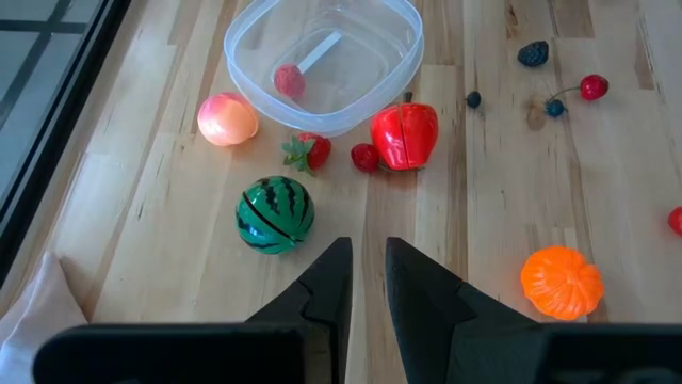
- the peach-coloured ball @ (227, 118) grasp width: 5.0 cm
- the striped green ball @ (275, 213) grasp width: 5.8 cm
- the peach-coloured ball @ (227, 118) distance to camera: 30.8 cm
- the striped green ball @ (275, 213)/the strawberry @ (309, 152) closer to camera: the striped green ball
